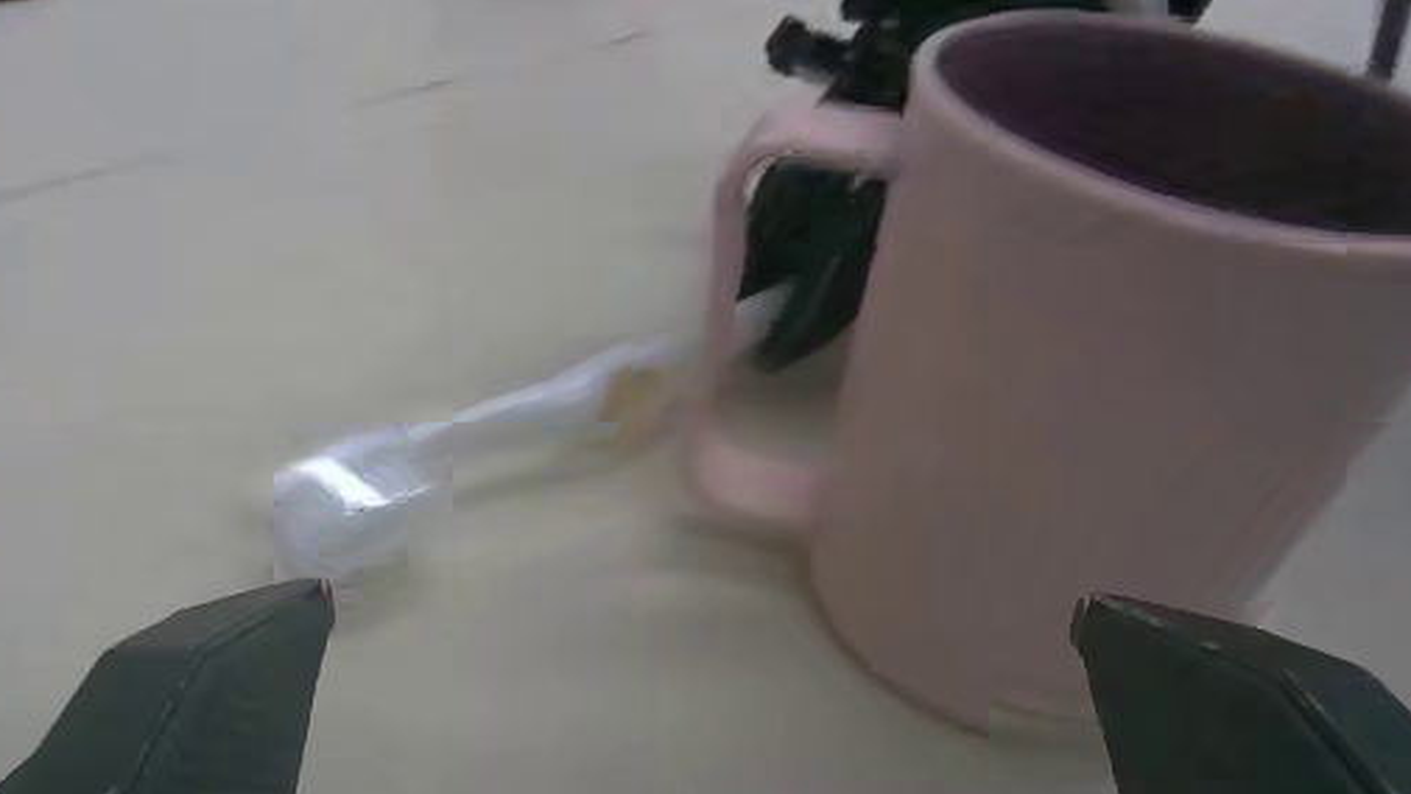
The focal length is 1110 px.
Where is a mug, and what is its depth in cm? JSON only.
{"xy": [1174, 255], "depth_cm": 13.0}
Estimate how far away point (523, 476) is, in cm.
21.8
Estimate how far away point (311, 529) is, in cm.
19.3
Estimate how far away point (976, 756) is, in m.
0.181
